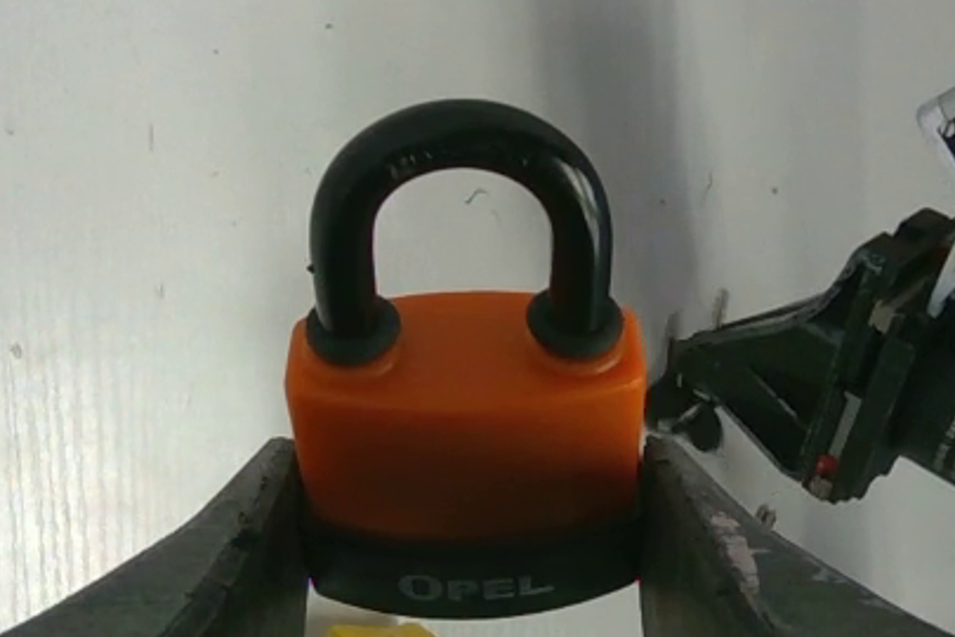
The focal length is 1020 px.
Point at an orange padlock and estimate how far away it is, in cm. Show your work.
Pixel: (465, 392)
Edge pixels: (288, 359), (644, 359)
Span in pixels = 644 − 288 = 356 px
Real span ≈ 4.3 cm
Depth = focal length × real span / span in pixels = 1020 × 4.3 / 356 = 12.3 cm
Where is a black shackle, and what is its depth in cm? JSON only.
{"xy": [451, 133], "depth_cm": 10.5}
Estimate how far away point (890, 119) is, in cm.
56.7
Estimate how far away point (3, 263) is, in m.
0.270
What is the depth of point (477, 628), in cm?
38.6
